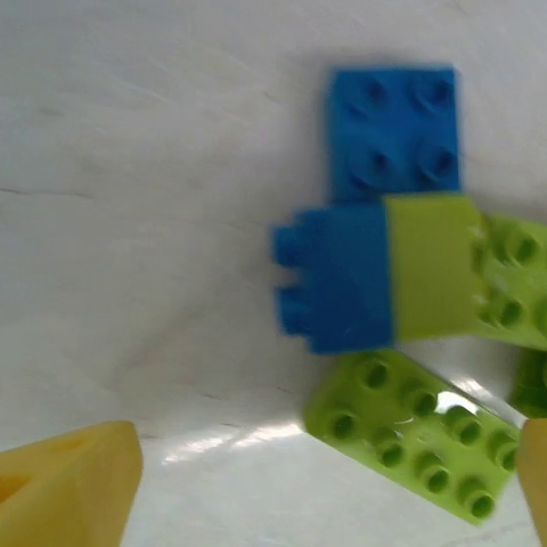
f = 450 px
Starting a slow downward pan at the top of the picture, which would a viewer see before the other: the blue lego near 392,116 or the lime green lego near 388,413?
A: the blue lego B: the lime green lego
A
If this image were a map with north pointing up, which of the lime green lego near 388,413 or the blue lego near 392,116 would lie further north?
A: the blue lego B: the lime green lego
A
